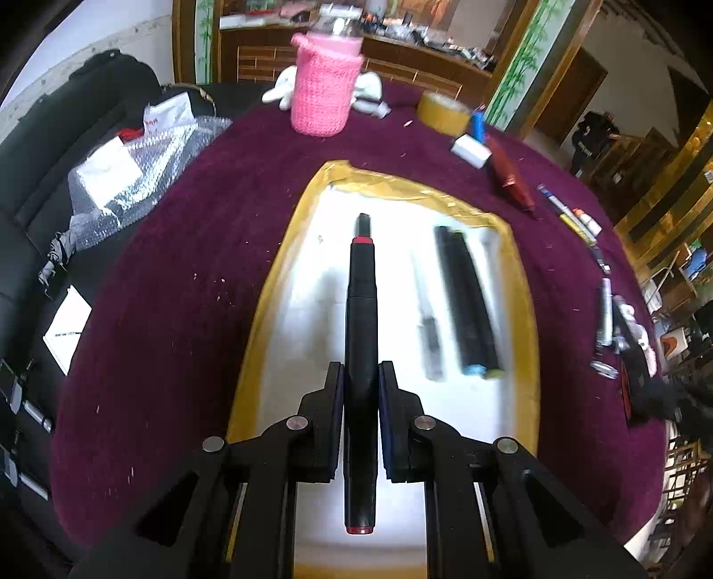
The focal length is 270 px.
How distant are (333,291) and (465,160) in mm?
339

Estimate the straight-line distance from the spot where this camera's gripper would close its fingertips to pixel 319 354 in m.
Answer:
0.056

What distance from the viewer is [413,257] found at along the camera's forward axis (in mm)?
238

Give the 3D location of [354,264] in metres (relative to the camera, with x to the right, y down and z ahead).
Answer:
(-0.002, -0.018, 0.137)

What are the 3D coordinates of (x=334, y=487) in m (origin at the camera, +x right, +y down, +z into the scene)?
(-0.015, 0.118, 0.142)

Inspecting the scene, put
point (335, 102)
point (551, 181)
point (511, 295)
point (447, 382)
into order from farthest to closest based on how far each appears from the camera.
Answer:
point (551, 181) → point (335, 102) → point (511, 295) → point (447, 382)

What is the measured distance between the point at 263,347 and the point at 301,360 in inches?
1.09

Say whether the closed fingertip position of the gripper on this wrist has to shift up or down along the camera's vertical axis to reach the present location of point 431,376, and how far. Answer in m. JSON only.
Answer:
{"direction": "down", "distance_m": 0.021}

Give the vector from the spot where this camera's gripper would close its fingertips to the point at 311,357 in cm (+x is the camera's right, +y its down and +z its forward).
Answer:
(-3.0, 0.4, 4.7)

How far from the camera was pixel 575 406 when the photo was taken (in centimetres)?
21.1

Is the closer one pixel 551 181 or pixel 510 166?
pixel 510 166

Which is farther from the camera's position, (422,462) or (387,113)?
(387,113)

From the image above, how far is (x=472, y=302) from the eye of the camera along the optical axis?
0.705ft

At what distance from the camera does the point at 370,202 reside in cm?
25.1

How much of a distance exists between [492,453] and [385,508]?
12.1 cm

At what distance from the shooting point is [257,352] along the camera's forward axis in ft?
0.499

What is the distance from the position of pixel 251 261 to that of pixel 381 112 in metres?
0.355

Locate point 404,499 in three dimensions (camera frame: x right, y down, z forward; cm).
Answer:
(3.1, 13.2, 14.4)

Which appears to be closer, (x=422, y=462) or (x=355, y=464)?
(x=422, y=462)

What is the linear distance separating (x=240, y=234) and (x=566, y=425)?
369 millimetres

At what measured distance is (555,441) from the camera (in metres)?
0.188

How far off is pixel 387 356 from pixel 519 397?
0.352 feet

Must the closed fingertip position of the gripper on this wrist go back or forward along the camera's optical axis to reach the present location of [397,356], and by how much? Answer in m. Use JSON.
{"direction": "forward", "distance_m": 0.063}

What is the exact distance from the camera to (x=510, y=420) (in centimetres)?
16.9

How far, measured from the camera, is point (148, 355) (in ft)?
0.505

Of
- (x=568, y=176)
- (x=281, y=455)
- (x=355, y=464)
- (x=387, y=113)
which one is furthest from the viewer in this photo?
(x=568, y=176)

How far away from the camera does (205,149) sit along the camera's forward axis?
26.7 centimetres
